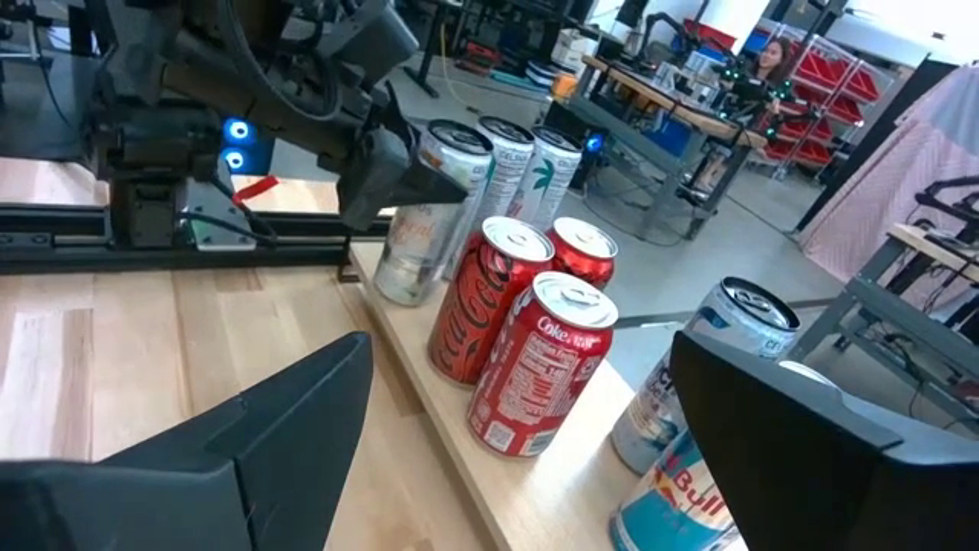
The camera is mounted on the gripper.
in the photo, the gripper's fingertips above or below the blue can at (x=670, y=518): above
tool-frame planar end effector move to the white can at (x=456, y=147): left: 33 mm; up: 11 mm
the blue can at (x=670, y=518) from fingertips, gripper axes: right: 95 mm; down: 176 mm; forward: 120 mm
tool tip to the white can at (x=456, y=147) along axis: 283 mm
